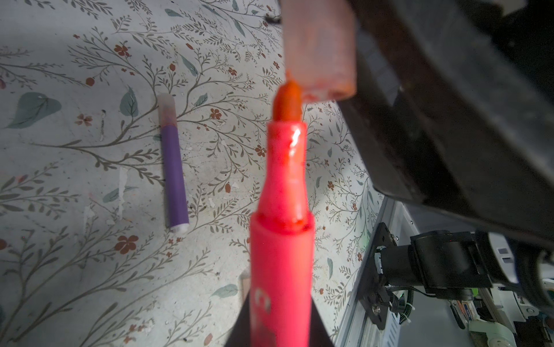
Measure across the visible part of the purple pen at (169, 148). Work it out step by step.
Physical span ≈ 13.9 cm
Opposite edges: (163, 93), (180, 231)
Apparent span = √((180 - 163)² + (231 - 93)²) = 139 px
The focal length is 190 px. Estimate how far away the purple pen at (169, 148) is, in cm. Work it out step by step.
Depth = focal length × physical span / apparent span = 190 × 13.9 / 139 = 19.0 cm
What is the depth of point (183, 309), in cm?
16.0
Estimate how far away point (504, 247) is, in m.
0.239
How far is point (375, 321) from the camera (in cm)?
30.8
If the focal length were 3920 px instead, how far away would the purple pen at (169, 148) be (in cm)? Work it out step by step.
Depth = focal length × physical span / apparent span = 3920 × 13.9 / 139 = 392.0 cm
